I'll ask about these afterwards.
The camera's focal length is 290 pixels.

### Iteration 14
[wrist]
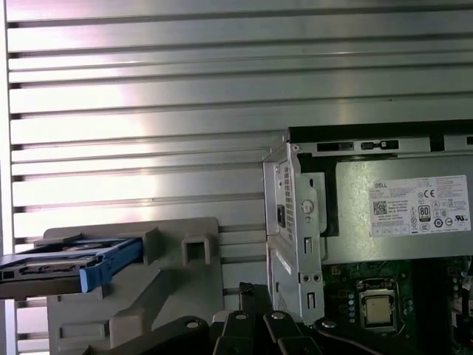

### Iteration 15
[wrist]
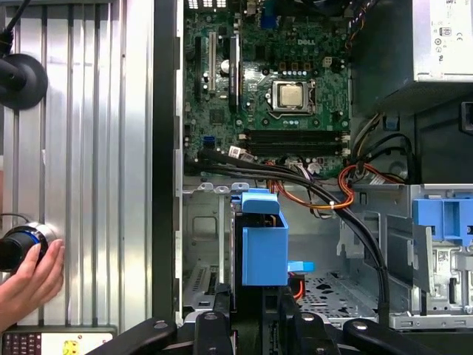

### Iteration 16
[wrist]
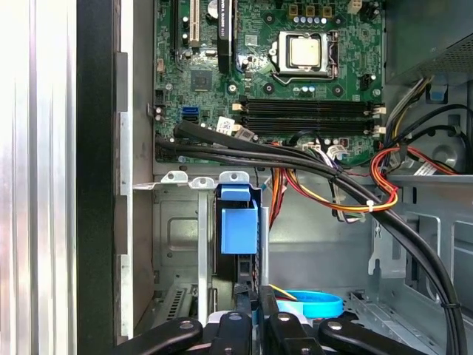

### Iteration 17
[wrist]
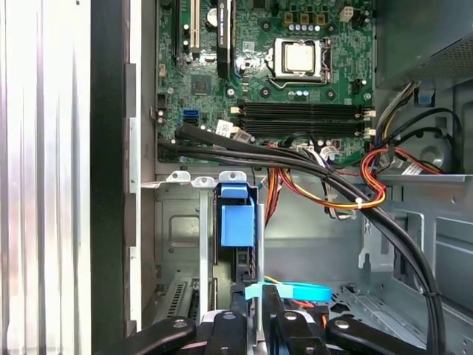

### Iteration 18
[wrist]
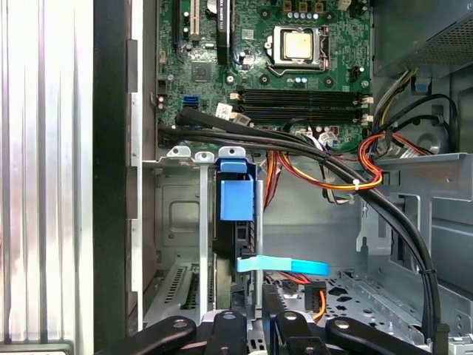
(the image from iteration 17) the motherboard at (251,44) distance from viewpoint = 32.8 centimeters.
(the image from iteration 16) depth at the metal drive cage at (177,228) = 32.1 centimeters.
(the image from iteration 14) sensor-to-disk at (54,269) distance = 21.7 centimeters.
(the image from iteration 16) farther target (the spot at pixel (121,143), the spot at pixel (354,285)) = The spot at pixel (354,285).
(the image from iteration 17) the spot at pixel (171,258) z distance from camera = 33.7 centimeters.
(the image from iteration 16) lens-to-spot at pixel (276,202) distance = 25.9 centimeters.
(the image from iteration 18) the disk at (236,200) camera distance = 19.1 centimeters.
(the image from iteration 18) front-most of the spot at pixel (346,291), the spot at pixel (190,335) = The spot at pixel (190,335).
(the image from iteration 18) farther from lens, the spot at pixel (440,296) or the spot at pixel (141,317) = The spot at pixel (440,296).
